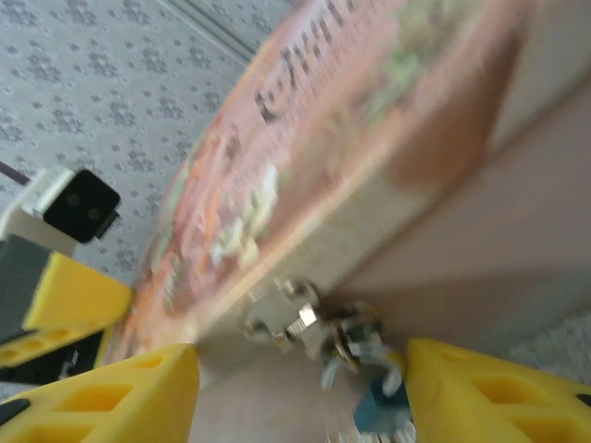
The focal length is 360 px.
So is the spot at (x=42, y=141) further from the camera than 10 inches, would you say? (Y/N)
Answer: Y.
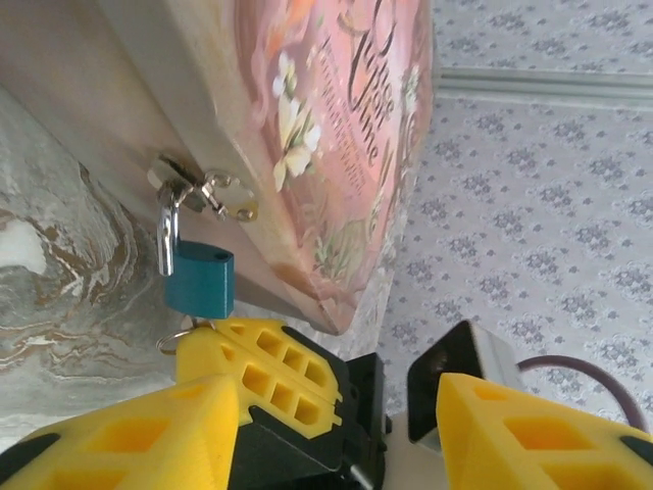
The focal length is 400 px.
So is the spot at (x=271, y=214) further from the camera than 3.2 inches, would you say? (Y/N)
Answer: Y.
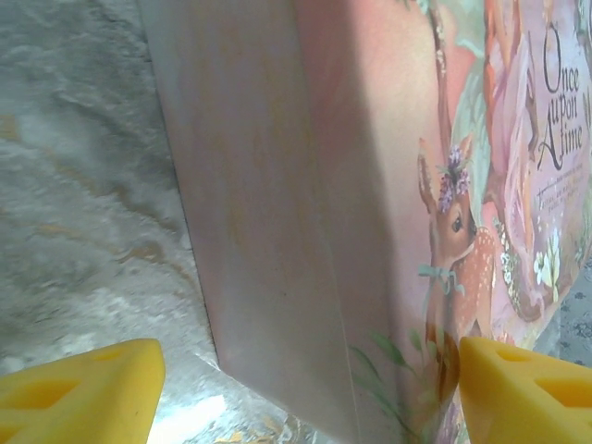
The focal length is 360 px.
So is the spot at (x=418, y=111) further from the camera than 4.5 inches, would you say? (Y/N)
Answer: N.
